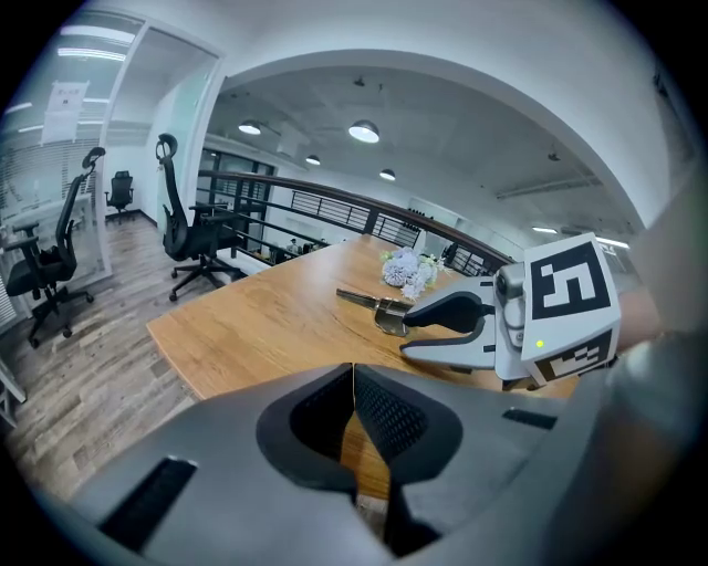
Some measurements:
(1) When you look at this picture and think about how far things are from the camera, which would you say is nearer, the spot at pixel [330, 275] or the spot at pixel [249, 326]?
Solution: The spot at pixel [249, 326]
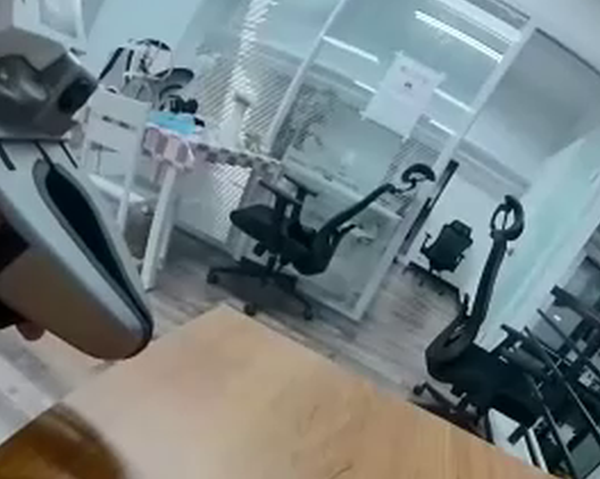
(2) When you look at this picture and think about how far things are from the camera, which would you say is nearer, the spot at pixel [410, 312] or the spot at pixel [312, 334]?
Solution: The spot at pixel [312, 334]
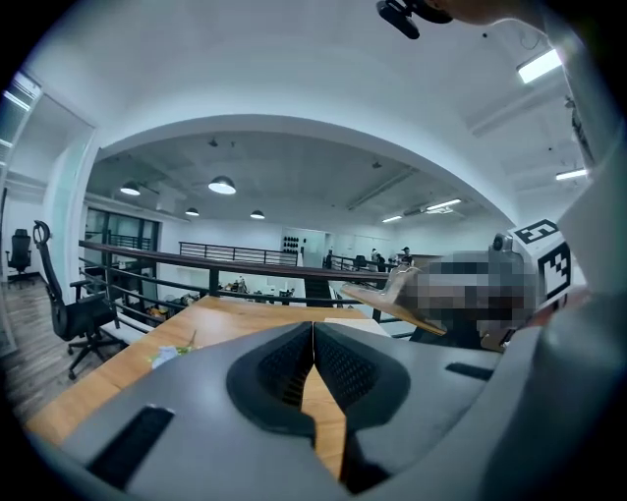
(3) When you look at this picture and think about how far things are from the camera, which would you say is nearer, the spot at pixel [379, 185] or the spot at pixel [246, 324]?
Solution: The spot at pixel [246, 324]
